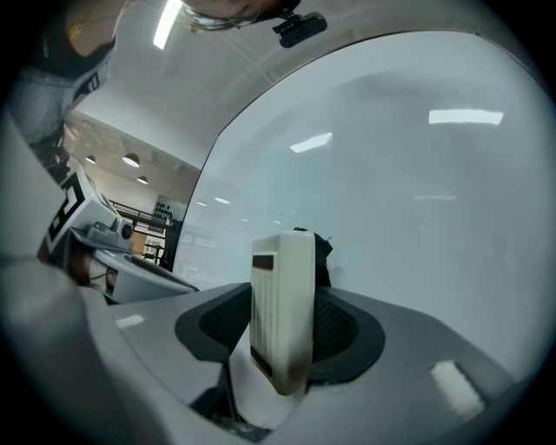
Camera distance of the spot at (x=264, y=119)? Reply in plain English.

In this image, the depth of the spot at (x=264, y=119) is roughly 0.325 m.

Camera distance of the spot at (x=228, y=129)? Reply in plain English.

In this image, the depth of the spot at (x=228, y=129) is roughly 0.565 m.

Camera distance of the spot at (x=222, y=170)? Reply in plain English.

In this image, the depth of the spot at (x=222, y=170) is roughly 0.419 m.

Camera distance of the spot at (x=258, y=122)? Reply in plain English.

In this image, the depth of the spot at (x=258, y=122) is roughly 0.345 m.

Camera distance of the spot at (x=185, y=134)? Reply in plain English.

In this image, the depth of the spot at (x=185, y=134) is roughly 1.974 m.

